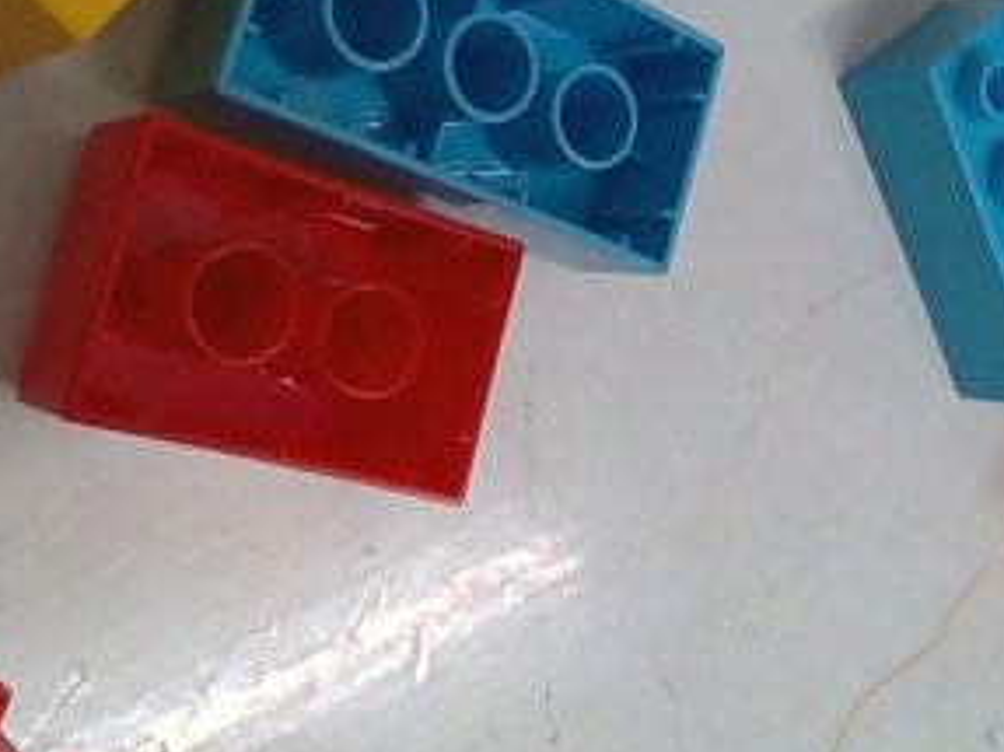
Using clock directions with 12 straight ahead, is the blue brick near (974,131) nearer 9 o'clock or 3 o'clock for someone in front of the camera facing it?
Options: 3 o'clock | 9 o'clock
9 o'clock
Suppose the red lego near (243,306) and the blue brick near (974,131) swapped positions. From the camera's view, which side of the red lego near (243,306) would the blue brick near (974,131) sit on, left or right?
Options: left | right
left
